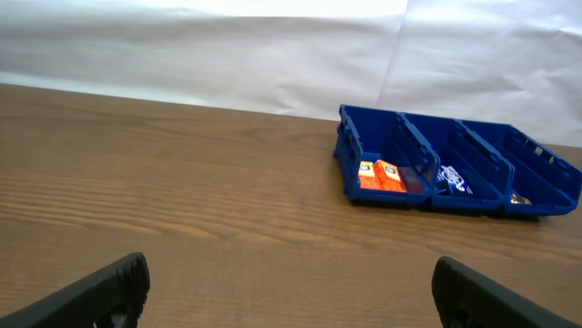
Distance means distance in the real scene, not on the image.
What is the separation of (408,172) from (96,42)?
584 mm

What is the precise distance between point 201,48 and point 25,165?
12.86 inches

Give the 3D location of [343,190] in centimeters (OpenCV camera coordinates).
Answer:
(8.1, 3.7, 41.4)

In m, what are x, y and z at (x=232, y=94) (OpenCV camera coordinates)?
(-0.107, -0.141, 0.588)

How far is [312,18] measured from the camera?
518 millimetres

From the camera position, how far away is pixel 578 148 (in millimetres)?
648

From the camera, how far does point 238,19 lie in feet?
1.71

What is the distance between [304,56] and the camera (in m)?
0.55

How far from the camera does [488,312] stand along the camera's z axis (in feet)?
0.23

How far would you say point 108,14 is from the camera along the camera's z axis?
51.4 centimetres

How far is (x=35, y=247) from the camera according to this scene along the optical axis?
0.28 meters

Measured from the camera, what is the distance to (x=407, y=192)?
37.2cm

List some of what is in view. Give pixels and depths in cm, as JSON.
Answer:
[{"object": "tray", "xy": [473, 156], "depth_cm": 42.8}, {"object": "orange packets", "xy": [382, 175], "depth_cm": 40.8}]

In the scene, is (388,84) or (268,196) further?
(388,84)

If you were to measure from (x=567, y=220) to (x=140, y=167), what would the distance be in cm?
60.9

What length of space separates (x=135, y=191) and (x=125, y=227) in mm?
59

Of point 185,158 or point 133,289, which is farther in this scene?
point 185,158

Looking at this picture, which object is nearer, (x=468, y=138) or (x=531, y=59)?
(x=468, y=138)
